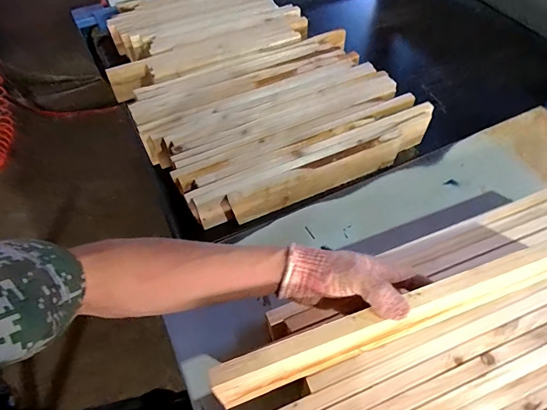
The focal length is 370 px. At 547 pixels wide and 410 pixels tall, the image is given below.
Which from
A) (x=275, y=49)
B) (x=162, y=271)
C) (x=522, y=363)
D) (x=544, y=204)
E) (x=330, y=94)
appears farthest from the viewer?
(x=275, y=49)

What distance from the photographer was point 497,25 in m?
1.003

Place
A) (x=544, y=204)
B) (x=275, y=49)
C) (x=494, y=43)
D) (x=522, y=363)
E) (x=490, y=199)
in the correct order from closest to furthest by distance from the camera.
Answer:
(x=522, y=363), (x=544, y=204), (x=490, y=199), (x=275, y=49), (x=494, y=43)

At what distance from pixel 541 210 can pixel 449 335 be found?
0.280 metres

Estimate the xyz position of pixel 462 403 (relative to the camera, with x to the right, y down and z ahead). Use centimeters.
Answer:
(21.9, 23.0, 41.5)

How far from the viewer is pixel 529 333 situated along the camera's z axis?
0.460m

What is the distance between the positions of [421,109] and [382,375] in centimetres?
54.0

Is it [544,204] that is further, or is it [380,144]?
[380,144]

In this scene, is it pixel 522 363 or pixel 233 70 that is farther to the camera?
pixel 233 70

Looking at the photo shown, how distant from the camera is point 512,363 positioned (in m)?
0.439

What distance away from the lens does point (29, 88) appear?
7.750ft

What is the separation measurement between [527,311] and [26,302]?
1.849ft

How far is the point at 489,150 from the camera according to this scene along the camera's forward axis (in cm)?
75.5

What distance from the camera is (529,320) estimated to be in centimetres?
47.1

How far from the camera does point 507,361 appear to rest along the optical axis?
1.445 feet

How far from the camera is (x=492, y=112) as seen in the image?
40.03 inches

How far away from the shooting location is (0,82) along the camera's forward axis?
7.265 ft

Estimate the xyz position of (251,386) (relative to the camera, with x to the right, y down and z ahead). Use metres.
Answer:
(-0.022, 0.180, 0.365)

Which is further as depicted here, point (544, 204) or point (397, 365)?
point (544, 204)

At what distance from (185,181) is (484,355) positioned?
52.0 centimetres

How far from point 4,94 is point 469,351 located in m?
2.709

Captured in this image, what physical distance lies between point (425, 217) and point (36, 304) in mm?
597

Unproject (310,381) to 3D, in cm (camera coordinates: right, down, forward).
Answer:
(4.5, 21.1, 43.8)
